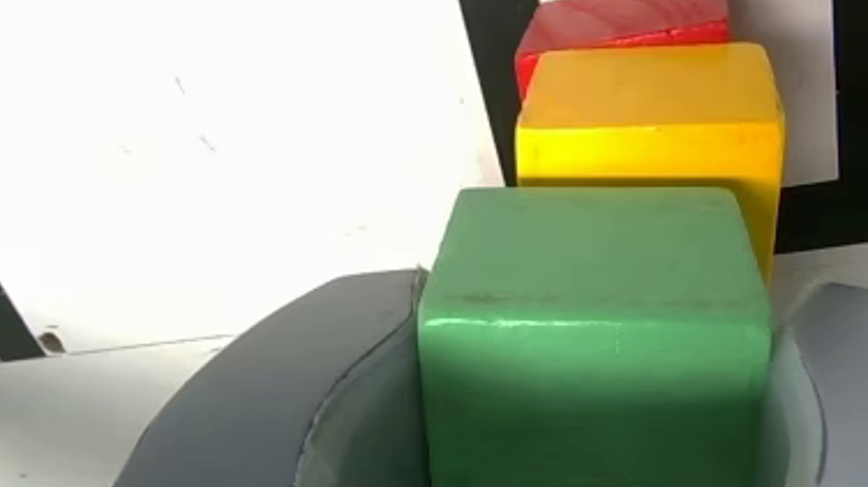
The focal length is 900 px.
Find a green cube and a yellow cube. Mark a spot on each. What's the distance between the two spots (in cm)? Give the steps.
Green cube: at (594, 321), depth ~ 9.8 cm
Yellow cube: at (631, 114), depth ~ 13.7 cm
Offset across the image ~ 3.6 cm
Depth offset = 13.7 - 9.8 = 3.9 cm
Distance = sqrt(offset across the image**2 + depth offset**2) = sqrt(3.6**2 + 3.9**2) = 5.3 cm
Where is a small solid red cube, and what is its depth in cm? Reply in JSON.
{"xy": [682, 10], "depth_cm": 17.3}
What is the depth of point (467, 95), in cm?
21.9
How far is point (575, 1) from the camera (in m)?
0.20
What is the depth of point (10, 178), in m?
0.26
